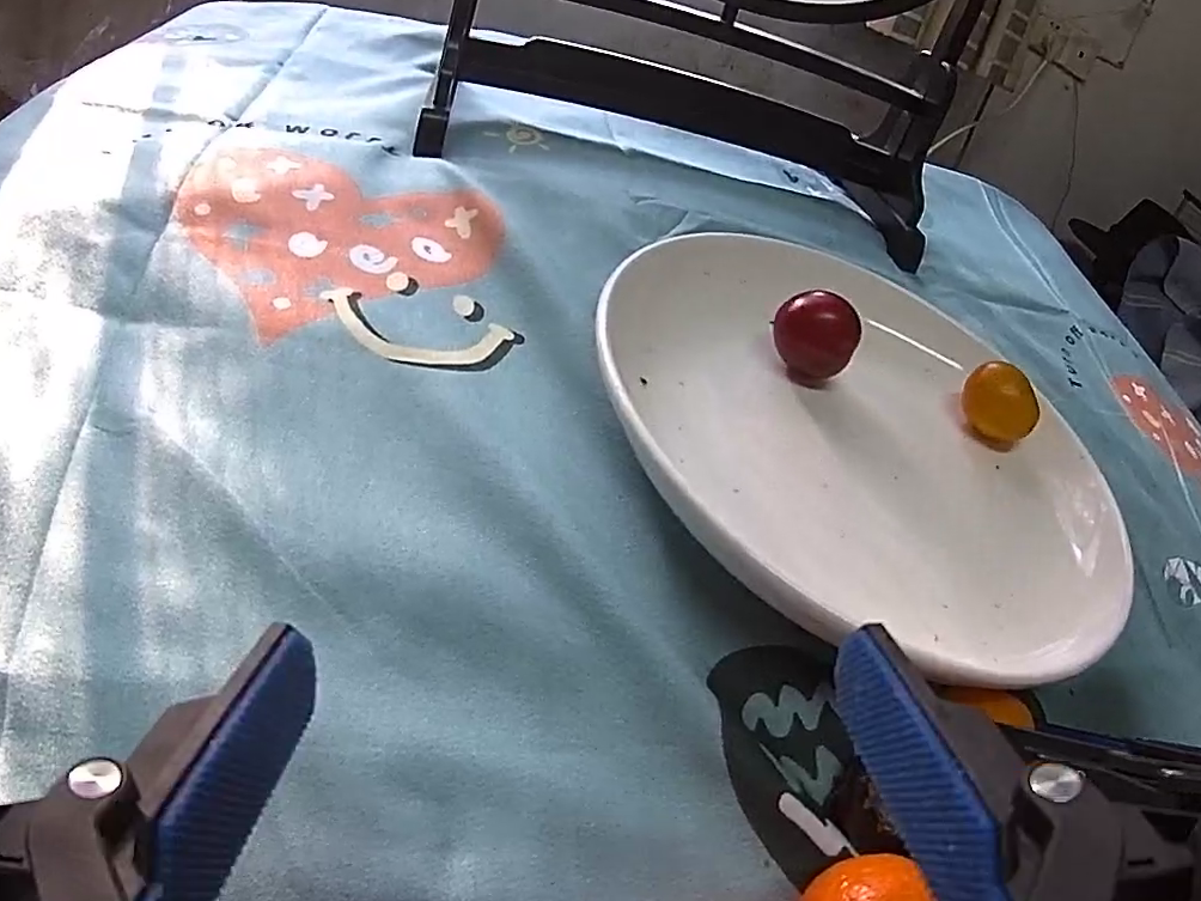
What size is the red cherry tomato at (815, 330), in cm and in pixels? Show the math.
True span ≈ 3.9 cm
Endpoints: (797, 293), (838, 374)
Apparent span = sqrt((838 - 797)^2 + (374 - 293)^2) = 91 px
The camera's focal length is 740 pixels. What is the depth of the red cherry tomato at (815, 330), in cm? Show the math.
Depth = focal length * true span / apparent span = 740 * 3.9 / 91 = 31.7 cm
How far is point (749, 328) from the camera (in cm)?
33.9
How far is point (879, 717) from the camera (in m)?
0.098
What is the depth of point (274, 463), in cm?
21.8
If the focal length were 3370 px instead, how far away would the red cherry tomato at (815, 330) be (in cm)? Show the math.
Depth = focal length * true span / apparent span = 3370 * 3.9 / 91 = 144.4 cm
